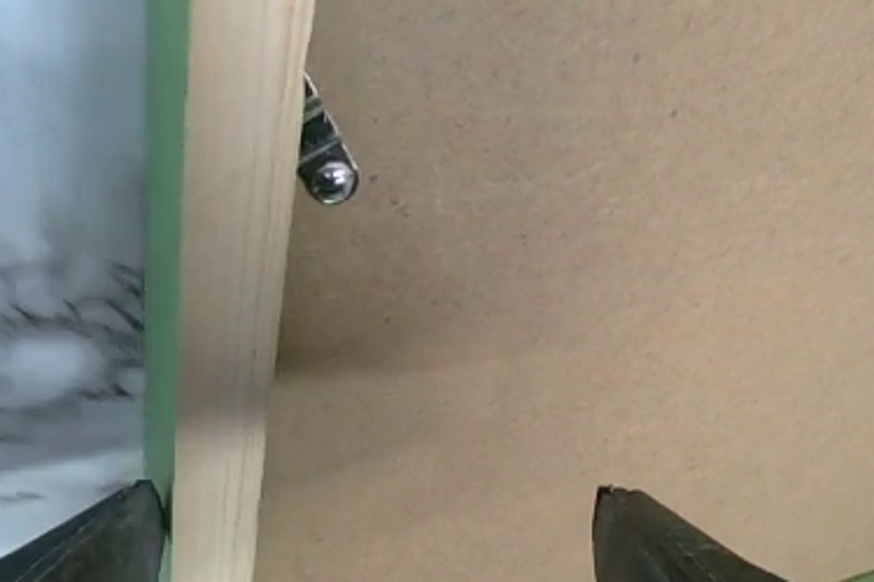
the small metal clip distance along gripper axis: 3.5 centimetres
